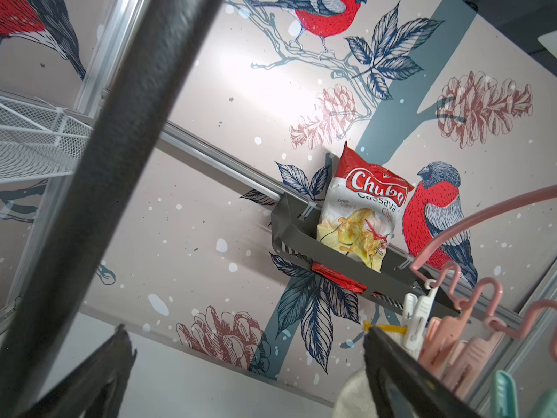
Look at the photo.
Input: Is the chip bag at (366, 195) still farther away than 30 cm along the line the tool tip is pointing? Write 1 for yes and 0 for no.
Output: 1
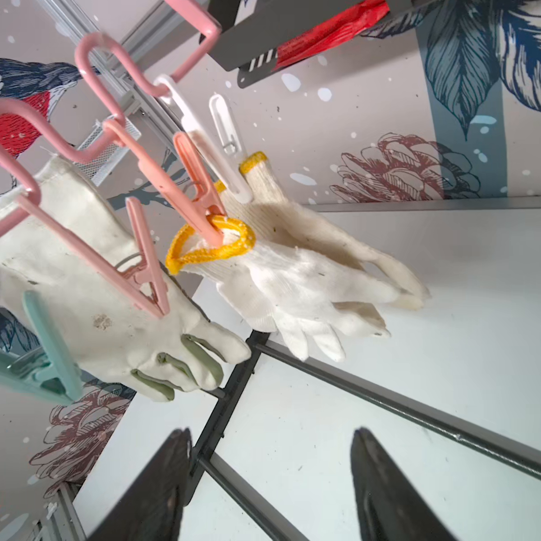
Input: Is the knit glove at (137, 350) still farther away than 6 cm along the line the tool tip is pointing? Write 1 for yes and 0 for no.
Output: 1
